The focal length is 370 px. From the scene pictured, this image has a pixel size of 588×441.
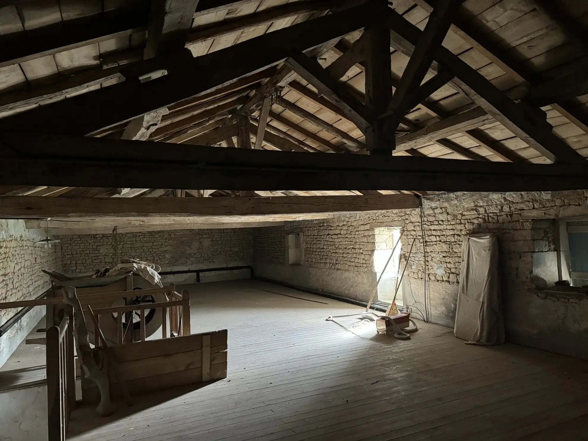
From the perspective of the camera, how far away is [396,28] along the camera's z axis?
8.38ft

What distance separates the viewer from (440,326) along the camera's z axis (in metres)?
5.85

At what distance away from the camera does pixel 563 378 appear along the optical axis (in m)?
3.71

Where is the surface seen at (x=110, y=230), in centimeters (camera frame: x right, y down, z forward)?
(-431, 22, 860)

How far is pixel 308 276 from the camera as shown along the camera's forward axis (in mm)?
9711

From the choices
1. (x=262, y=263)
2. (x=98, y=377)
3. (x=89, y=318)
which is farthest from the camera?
(x=262, y=263)

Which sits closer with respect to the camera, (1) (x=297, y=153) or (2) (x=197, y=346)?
(1) (x=297, y=153)

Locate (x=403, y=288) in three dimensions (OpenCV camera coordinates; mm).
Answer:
(2003, 1254, 6734)

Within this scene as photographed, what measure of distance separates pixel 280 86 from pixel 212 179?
7.77ft

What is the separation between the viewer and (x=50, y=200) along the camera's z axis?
14.8 ft

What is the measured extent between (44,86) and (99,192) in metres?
3.53

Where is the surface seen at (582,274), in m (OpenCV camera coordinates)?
(4.22, 0.79, 5.36)

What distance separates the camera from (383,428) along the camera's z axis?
290cm

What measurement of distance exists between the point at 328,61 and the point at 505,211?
3127 mm

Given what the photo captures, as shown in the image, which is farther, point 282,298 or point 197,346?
point 282,298

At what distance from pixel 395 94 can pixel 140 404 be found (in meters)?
3.44

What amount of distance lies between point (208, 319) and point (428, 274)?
401cm

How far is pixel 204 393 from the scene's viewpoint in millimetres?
3641

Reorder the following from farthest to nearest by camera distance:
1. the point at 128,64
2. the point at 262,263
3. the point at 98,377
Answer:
1. the point at 262,263
2. the point at 98,377
3. the point at 128,64

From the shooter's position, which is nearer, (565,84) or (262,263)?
(565,84)

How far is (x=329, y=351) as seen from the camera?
4.82 meters

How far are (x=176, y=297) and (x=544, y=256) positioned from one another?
15.8 ft

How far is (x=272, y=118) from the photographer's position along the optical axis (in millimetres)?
5570
